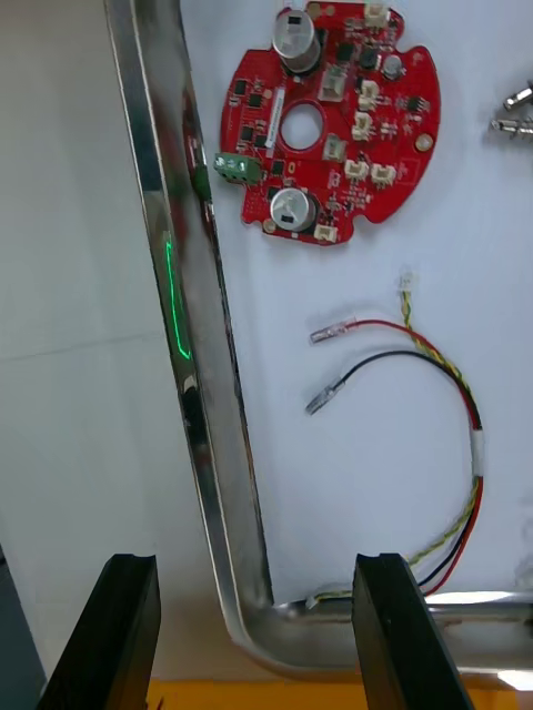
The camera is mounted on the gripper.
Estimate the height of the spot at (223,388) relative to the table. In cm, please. Its height is 1.6 centimeters.
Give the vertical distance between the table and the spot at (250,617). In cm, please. It's 2.3 centimeters up.
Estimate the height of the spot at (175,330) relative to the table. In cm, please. It's 3.4 centimeters up.
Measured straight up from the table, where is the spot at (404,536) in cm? It's 0.0 centimeters up.
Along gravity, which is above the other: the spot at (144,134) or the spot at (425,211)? The spot at (144,134) is higher.
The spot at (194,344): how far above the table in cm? Its height is 3.1 centimeters.
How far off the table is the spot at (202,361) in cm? It's 2.8 centimeters up.
